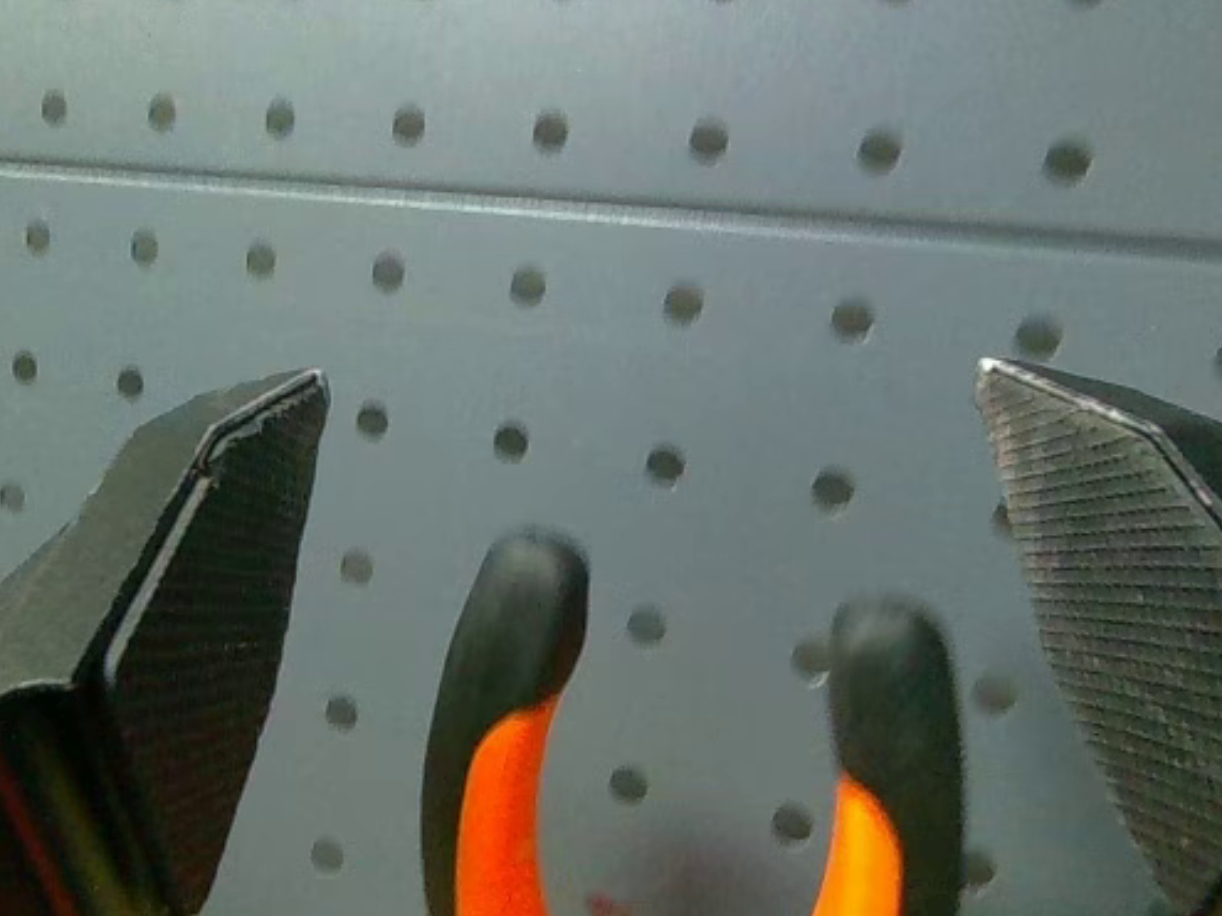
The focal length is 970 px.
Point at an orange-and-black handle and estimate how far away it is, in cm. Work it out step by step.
Location: (519, 628)
Endpoints: (434, 727), (547, 739)
Size in pixels = √((547 − 434)² + (739 − 727)²) = 114 px
True size ≈ 1.3 cm
Distance from the camera = focal length × true size ÷ size in pixels = 970 × 1.3 ÷ 114 = 11.1 cm
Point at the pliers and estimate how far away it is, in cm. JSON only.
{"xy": [894, 865], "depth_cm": 10.1}
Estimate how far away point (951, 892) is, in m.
0.104
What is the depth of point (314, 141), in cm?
19.3
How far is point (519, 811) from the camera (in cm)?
11.0
